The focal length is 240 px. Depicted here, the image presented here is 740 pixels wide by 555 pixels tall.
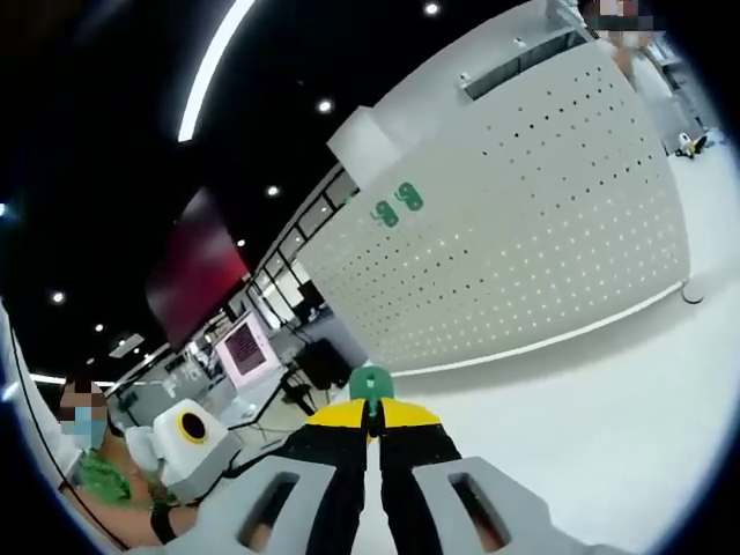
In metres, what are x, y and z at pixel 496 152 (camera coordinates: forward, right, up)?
(0.249, 0.156, 0.171)

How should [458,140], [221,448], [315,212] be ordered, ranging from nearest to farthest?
[221,448]
[458,140]
[315,212]

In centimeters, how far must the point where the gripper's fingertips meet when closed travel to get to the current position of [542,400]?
26.1

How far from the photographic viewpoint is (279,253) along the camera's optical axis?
17.041ft

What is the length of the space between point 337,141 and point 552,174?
303.7 cm

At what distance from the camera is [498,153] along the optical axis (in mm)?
248

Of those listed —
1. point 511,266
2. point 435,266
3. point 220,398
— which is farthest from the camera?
point 220,398

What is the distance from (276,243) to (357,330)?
5.15m

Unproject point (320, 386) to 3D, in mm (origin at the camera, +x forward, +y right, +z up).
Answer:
(2755, -645, -1222)

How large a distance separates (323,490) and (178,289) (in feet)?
3.06

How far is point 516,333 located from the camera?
35.1 cm

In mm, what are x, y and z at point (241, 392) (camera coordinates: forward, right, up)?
(836, -549, -439)

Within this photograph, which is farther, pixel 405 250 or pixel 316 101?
pixel 316 101

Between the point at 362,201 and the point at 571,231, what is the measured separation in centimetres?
32.6

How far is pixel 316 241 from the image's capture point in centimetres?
49.4

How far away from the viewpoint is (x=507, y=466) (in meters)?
0.19

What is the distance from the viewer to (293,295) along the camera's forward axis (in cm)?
545.5

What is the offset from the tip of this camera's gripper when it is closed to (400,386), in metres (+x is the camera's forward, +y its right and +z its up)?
(0.387, 0.049, -0.170)

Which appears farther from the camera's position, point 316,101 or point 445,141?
point 316,101

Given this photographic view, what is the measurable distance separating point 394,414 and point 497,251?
11.75 inches

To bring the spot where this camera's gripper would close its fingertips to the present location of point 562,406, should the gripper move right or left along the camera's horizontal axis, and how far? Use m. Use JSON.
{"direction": "right", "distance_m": 0.224}

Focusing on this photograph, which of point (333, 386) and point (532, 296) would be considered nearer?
point (532, 296)

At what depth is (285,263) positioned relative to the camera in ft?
17.10

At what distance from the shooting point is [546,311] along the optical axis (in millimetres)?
306

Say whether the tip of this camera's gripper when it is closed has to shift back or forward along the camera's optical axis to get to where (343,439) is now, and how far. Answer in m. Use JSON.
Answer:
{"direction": "back", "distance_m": 0.057}

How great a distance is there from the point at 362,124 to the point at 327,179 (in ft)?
5.30

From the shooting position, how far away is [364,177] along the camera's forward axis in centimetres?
272.4
